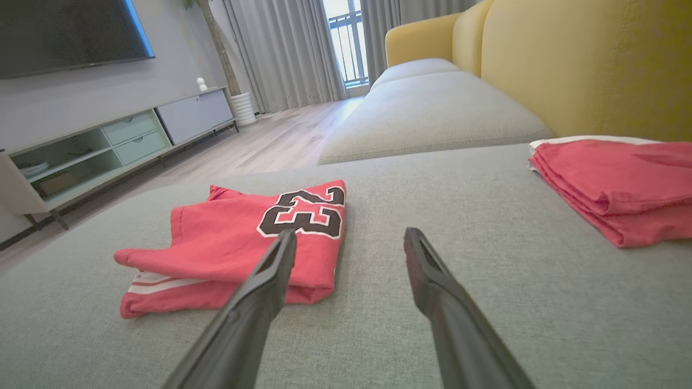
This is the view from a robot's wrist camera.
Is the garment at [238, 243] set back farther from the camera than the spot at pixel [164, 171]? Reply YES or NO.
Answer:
NO.
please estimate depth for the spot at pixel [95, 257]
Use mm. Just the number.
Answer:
345
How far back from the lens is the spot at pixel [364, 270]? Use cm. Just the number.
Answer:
22.5
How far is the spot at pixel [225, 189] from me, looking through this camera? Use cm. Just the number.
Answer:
34.5
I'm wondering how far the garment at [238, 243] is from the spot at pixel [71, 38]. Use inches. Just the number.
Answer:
103.9
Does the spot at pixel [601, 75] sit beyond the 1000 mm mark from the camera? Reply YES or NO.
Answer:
NO.
